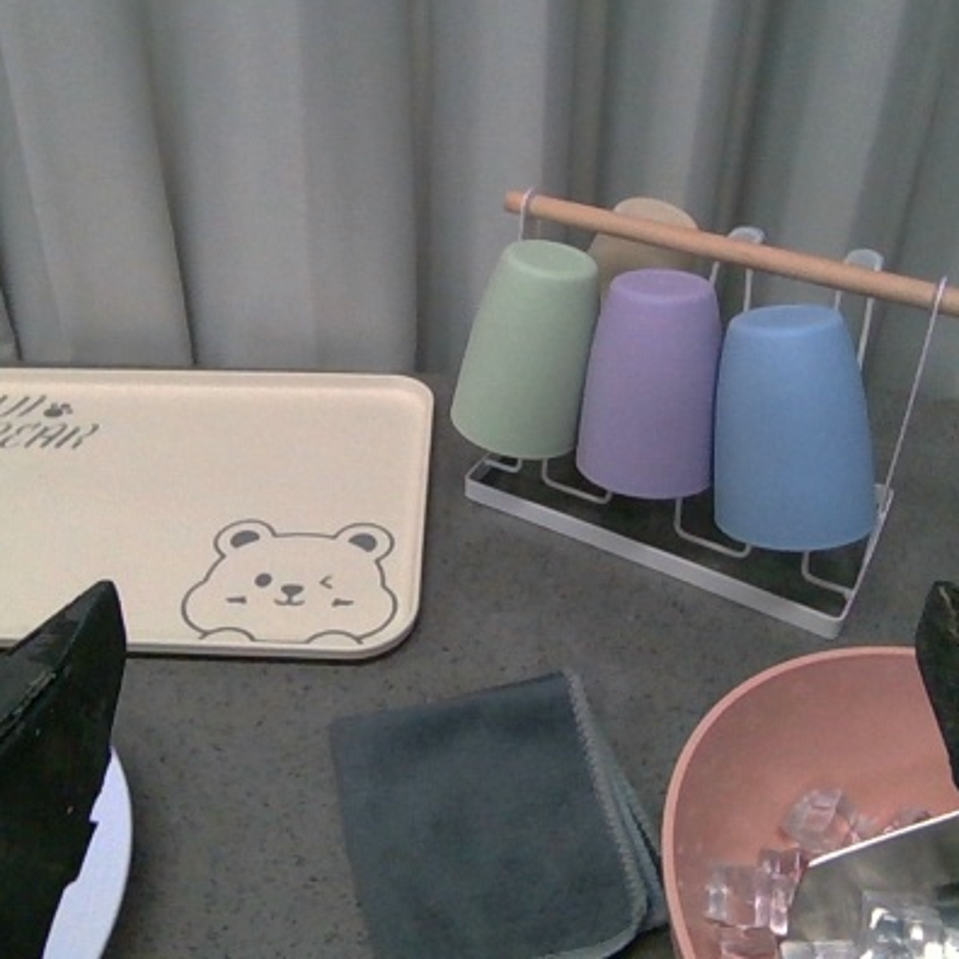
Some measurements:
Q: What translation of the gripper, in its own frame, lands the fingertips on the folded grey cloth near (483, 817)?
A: 1.7 centimetres right, 28.8 centimetres down and 18.4 centimetres forward
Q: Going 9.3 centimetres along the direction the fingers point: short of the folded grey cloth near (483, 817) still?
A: yes
